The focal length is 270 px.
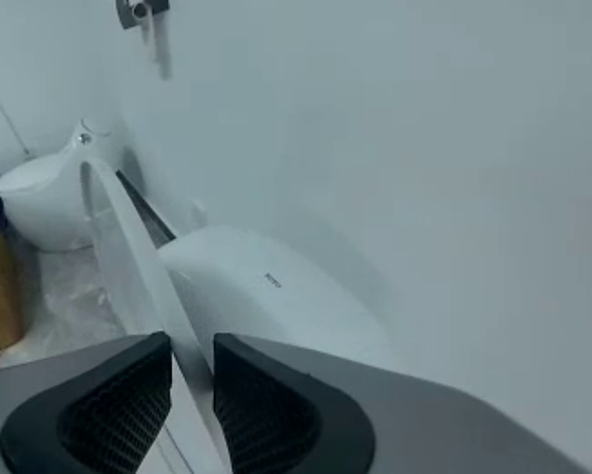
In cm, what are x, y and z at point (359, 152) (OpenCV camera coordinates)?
(9.5, -11.8, 40.0)

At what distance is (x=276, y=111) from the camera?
46.5cm

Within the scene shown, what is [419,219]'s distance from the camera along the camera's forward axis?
384 mm

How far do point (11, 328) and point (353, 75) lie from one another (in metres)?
1.255

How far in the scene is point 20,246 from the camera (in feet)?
3.167

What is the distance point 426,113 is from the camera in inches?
12.36

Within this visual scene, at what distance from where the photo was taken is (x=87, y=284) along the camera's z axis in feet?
3.096

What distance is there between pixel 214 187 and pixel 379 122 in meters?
0.512

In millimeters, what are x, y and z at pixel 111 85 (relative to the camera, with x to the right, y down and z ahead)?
(-913, -796, 1049)

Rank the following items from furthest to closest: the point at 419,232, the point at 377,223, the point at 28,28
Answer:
the point at 28,28 > the point at 377,223 > the point at 419,232

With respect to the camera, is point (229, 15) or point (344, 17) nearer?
point (344, 17)

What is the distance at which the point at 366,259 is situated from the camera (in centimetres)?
47.6

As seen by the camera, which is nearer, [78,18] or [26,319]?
[26,319]

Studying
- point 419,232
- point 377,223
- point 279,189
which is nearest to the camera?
point 419,232

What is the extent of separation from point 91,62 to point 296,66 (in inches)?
59.86

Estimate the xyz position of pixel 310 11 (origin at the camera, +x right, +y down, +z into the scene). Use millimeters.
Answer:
(44, -317, 329)

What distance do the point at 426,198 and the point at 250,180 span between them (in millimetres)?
372

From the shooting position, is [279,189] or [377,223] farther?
[279,189]

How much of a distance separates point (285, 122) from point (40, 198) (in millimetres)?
1096

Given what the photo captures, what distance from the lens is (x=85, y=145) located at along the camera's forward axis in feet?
2.789

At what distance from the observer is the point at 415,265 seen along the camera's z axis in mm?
416

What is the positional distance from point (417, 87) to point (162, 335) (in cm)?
35.8

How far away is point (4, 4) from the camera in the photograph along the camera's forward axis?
0.539 metres
